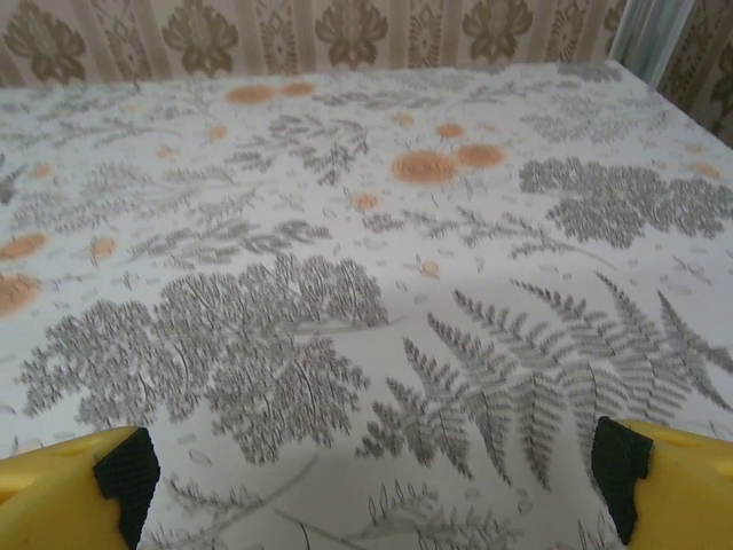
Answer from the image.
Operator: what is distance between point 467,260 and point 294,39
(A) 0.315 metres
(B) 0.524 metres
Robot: (A) 0.315 metres
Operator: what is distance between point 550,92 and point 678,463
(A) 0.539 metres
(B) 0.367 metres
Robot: (B) 0.367 metres
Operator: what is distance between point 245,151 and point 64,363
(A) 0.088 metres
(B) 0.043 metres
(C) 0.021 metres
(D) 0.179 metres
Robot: (D) 0.179 metres
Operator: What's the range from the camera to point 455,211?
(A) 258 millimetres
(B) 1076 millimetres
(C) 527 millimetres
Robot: (A) 258 millimetres
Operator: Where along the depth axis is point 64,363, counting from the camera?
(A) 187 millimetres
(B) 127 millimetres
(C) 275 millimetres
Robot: (A) 187 millimetres
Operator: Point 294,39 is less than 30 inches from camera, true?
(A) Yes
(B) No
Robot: (A) Yes
